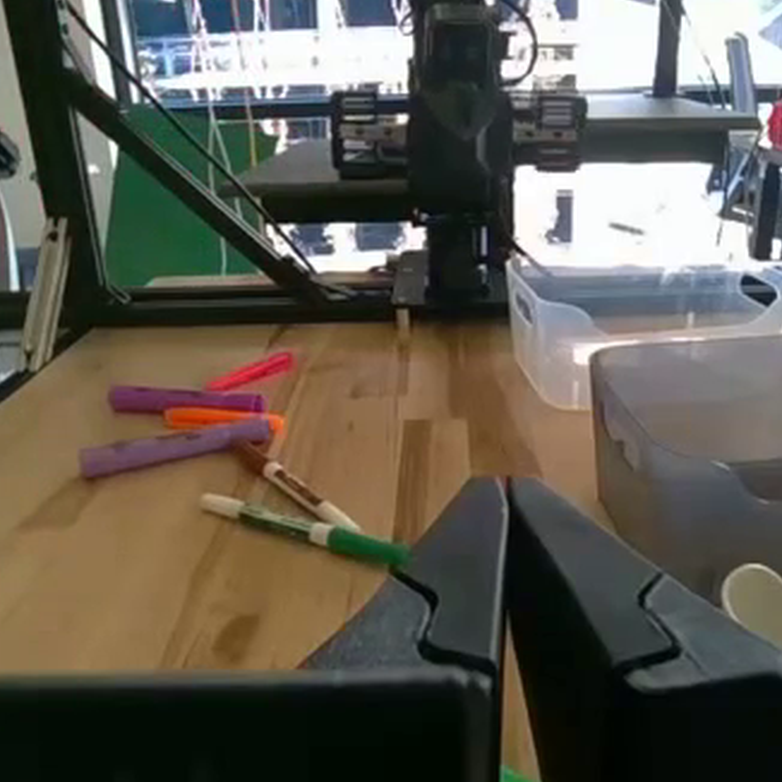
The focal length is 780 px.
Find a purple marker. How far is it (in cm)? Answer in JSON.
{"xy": [121, 456], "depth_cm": 48.8}
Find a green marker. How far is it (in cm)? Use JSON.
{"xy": [334, 538], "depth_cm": 41.6}
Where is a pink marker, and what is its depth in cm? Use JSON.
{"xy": [274, 363], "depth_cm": 64.4}
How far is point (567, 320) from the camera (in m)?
0.530
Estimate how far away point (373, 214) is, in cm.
113.0
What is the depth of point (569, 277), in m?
0.690
